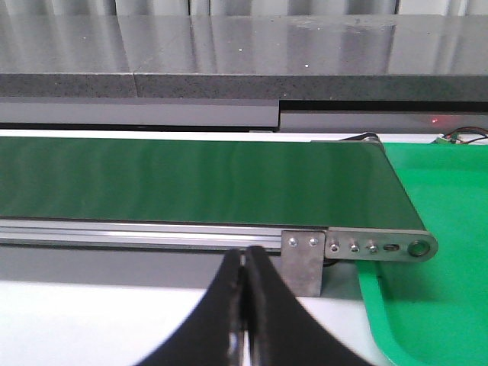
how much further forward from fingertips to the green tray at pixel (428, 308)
Roughly 14.0 cm.
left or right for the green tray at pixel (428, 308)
Right.
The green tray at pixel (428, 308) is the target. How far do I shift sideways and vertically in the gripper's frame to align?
Right: 14.4 cm, then down: 13.2 cm.
